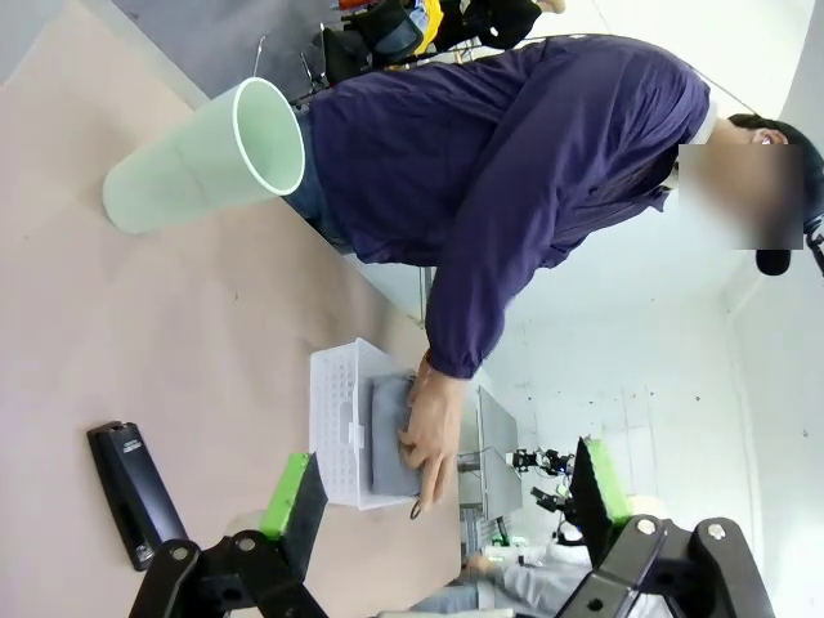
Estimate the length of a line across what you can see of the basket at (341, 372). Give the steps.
Physical size ≈ 20.7 cm
Edges: (352, 343), (363, 509)
Size in the image = sqrt((363 - 352)^2 + (509 - 343)^2) = 166 px
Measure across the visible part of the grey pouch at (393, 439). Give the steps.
Physical size ≈ 19.0 cm
Edges: (389, 375), (397, 494)
Size in the image = sqrt((397 - 389)^2 + (494 - 375)^2) = 119 px
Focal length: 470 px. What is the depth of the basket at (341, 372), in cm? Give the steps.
Distance from the camera = focal length * physical size / size in the image = 470 * 20.7 / 166 = 58.6 cm
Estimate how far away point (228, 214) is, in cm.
48.3
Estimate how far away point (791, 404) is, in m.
2.190
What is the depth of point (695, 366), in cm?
311.2
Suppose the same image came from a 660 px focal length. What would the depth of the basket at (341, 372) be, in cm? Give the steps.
Distance from the camera = focal length * physical size / size in the image = 660 * 20.7 / 166 = 82.3 cm
